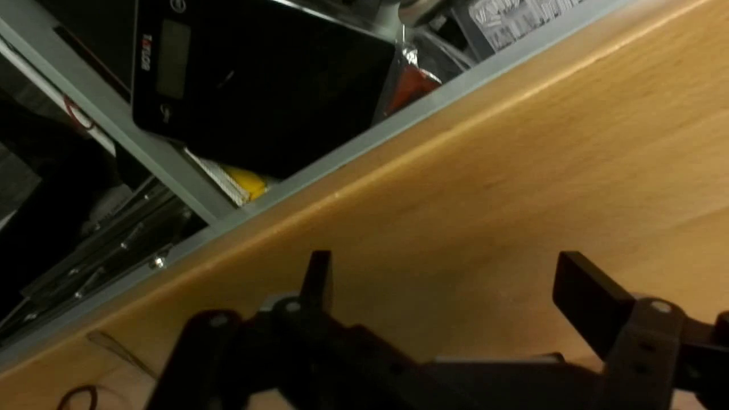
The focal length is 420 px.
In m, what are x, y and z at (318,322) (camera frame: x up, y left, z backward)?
(-0.029, 0.012, -0.106)

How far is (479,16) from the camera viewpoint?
11.68 inches

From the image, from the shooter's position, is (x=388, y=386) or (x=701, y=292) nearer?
(x=388, y=386)

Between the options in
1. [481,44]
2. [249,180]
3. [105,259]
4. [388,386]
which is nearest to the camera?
[388,386]

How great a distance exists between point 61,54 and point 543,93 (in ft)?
1.199

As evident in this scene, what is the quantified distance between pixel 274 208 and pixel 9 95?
1.553 m

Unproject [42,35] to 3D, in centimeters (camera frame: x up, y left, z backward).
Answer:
(13.7, 25.6, -33.1)

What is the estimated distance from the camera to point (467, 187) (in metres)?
0.237

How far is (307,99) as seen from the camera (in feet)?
1.124

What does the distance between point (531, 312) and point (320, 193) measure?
169mm

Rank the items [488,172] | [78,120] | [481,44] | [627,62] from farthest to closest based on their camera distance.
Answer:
[78,120]
[481,44]
[488,172]
[627,62]

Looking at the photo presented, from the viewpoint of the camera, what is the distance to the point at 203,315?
10.7 cm

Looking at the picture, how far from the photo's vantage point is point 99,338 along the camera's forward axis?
370mm

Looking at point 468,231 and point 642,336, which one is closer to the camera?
point 642,336

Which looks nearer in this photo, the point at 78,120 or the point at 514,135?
the point at 514,135

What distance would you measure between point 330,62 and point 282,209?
0.424ft

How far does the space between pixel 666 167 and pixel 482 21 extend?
0.514 feet

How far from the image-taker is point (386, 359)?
3.44 inches

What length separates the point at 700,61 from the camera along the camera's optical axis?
18.6 cm

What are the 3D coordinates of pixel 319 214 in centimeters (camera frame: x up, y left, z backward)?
(-0.5, 2.9, -26.1)

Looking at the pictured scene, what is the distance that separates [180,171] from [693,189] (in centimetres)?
38.9

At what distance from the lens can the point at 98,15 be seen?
32.2 cm

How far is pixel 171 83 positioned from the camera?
0.343 metres
